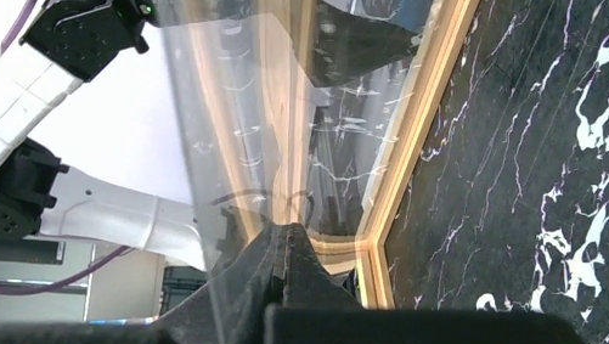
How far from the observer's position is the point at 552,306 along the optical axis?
0.212m

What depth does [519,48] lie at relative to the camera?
0.257 m

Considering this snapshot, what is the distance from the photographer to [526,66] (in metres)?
0.249

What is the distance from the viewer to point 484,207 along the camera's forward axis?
0.279 m

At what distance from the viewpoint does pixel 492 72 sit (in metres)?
0.284

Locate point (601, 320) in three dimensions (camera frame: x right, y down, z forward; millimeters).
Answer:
(105, 52, 185)

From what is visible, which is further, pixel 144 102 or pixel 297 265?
pixel 144 102

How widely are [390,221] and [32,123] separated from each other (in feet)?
1.046

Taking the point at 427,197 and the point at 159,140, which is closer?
the point at 427,197

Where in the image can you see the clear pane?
(196, 56)

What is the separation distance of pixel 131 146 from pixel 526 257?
0.789 meters

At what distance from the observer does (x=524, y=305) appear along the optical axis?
233 millimetres

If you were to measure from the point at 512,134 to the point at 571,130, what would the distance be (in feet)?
0.150

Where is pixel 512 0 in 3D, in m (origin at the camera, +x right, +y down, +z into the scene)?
(0.107, -0.088, 0.269)

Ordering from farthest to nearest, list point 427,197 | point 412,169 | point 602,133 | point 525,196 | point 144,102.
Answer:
point 144,102, point 412,169, point 427,197, point 525,196, point 602,133

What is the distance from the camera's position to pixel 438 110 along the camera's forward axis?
0.356m

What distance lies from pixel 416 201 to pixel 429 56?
104 mm

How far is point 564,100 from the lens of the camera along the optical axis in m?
0.218
